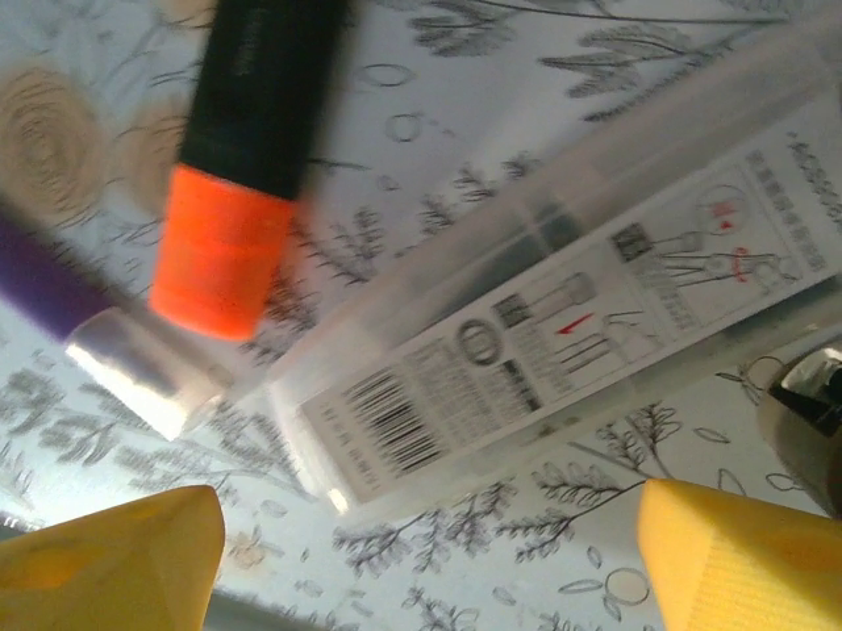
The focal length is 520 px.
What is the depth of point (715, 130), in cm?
9.1
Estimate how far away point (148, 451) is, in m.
0.137
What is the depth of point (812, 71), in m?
0.086
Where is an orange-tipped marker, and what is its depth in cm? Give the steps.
Position in the image: (230, 224)
Endpoints: (182, 143), (303, 174)
Apparent size = √((303 − 182)² + (174 − 143)²) = 125 px
Physical size ≈ 2.4 cm
Depth = focal length × physical size / apparent size = 520 × 2.4 / 125 = 10.0 cm
